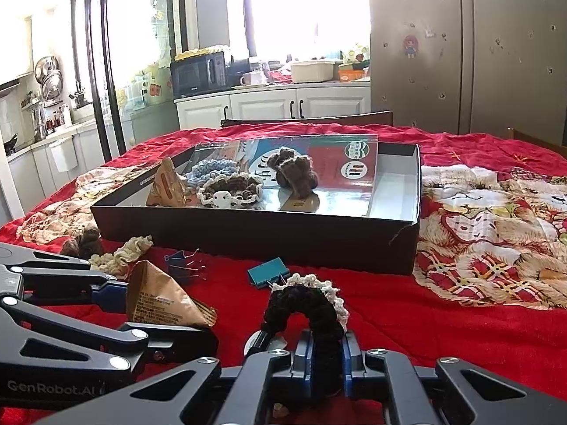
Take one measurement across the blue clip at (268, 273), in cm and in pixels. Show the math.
Real span ~ 2.7 cm
Edge pixels: (250, 282), (285, 266)
Span in pixels = sqrt((285 - 250)**2 + (282 - 266)**2) = 38 px
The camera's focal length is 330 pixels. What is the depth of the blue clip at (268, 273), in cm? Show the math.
Depth = focal length * real span / span in pixels = 330 * 2.7 / 38 = 23.4 cm
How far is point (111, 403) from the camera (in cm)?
5.6
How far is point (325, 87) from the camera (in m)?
1.630
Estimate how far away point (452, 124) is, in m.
1.254
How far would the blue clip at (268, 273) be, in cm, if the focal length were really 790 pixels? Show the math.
Depth = focal length * real span / span in pixels = 790 * 2.7 / 38 = 56.1 cm
